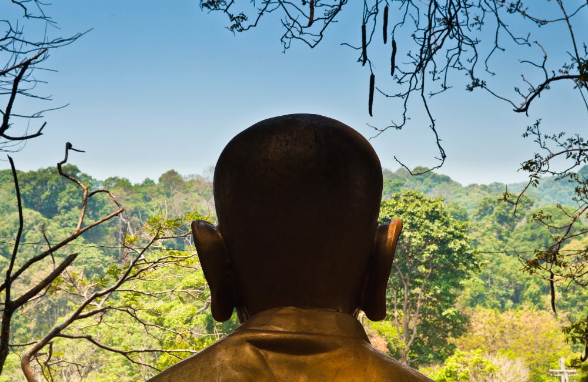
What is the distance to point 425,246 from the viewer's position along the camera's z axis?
26.5m

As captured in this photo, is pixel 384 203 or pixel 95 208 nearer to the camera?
pixel 384 203

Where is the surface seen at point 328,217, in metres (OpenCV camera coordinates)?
(0.07, 0.05, 1.27)

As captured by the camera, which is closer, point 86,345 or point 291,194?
point 291,194

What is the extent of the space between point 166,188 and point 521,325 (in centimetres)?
3862

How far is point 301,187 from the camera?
4.12 feet

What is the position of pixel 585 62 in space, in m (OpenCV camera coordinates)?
(1.48, -0.66, 3.34)

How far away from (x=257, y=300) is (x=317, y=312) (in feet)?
0.42

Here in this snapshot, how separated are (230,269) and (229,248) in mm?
46

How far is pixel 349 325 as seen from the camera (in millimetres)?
1285

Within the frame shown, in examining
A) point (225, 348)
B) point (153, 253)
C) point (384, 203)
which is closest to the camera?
point (225, 348)

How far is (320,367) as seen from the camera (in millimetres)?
1211

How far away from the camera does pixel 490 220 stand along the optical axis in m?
49.9

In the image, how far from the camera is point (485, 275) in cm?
4141

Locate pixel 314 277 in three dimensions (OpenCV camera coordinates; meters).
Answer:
(0.04, 0.17, 1.29)

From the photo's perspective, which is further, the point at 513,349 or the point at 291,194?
the point at 513,349

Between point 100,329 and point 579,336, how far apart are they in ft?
67.3

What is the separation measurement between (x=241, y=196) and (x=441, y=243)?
25710 mm

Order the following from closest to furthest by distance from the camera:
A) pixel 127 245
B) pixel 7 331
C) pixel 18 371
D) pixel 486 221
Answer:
1. pixel 7 331
2. pixel 127 245
3. pixel 18 371
4. pixel 486 221

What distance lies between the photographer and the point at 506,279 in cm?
4088

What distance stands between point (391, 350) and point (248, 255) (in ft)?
77.1

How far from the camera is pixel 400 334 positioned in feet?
83.3

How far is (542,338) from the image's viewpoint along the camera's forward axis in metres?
24.3
